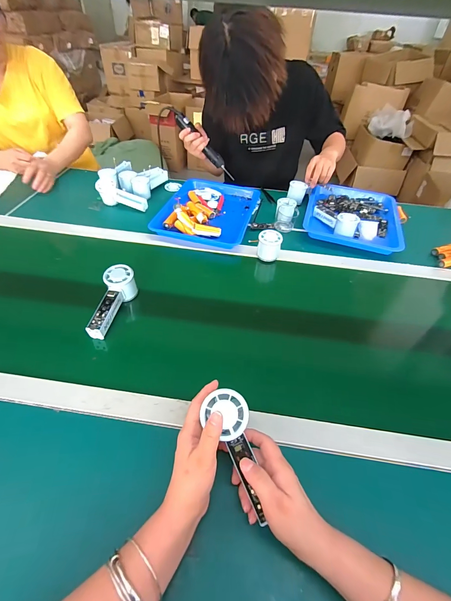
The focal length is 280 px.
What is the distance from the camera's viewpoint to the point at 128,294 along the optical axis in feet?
1.870

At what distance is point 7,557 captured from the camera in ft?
1.075

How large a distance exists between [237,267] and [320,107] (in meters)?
0.667

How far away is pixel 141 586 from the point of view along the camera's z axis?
0.261 meters

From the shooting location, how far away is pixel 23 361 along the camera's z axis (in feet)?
2.423

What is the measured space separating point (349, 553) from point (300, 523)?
5.3 cm

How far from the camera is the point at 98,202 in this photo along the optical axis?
0.878 m

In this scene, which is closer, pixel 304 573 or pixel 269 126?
pixel 304 573

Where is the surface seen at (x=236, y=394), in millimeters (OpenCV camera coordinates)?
(13, 115, 341)

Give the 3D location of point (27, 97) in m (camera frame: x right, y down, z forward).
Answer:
(-0.733, -0.752, 1.032)

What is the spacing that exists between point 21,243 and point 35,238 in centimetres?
5.6

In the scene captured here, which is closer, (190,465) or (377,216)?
(190,465)

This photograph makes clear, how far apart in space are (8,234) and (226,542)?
1.371 m

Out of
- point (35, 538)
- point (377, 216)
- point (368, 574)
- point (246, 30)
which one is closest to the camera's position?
point (368, 574)

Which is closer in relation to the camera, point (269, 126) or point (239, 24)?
point (239, 24)

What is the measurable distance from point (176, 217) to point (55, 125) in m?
0.782

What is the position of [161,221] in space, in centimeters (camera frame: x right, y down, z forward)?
(-17.8, -21.7, 77.0)

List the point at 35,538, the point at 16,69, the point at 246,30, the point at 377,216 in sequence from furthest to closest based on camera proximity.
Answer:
the point at 16,69 → the point at 377,216 → the point at 246,30 → the point at 35,538

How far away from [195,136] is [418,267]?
2.577 feet

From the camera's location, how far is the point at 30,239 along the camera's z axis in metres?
1.246

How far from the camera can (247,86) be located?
2.477 ft

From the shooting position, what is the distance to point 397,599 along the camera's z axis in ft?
0.855

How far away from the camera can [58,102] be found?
3.491 ft
